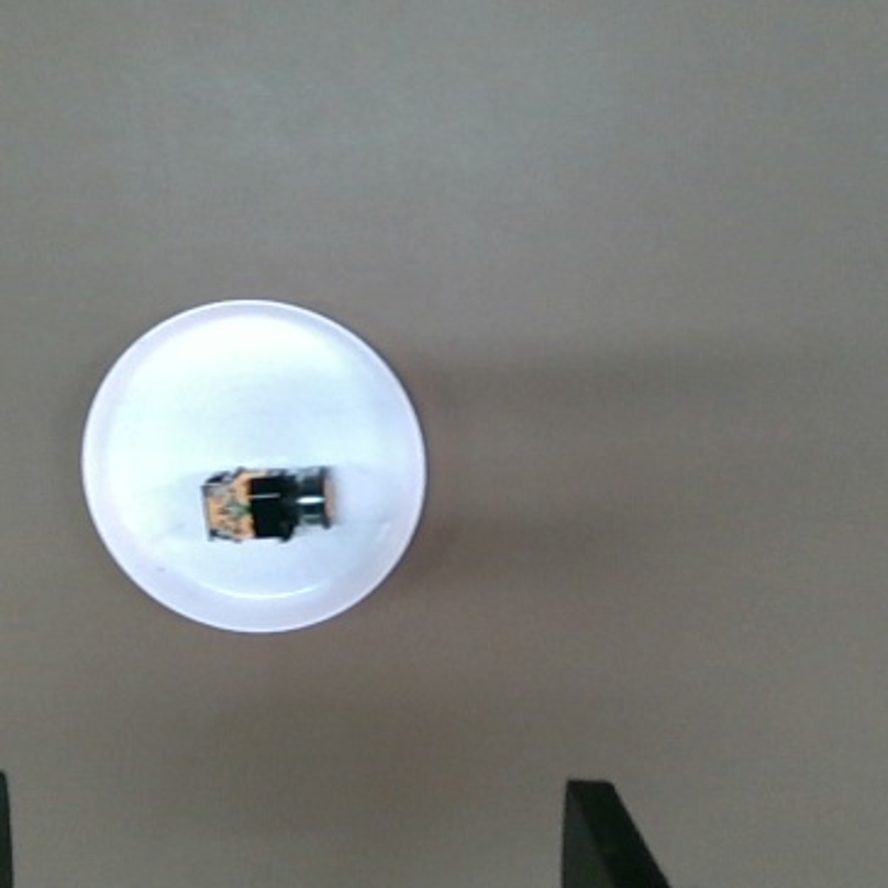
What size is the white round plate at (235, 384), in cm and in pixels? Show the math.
Actual size ~ 18.4 cm
Edges: (84, 465), (423, 465)
Size in the image = 423 - 84 = 339 px
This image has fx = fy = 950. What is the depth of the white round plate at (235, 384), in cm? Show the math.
Depth = focal length * actual size / size in the image = 950 * 18.4 / 339 = 51.6 cm
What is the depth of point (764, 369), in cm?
49.8
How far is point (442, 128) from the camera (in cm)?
48.1
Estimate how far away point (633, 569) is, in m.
0.526
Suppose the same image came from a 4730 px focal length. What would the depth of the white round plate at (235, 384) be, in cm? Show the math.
Depth = focal length * actual size / size in the image = 4730 * 18.4 / 339 = 256.7 cm
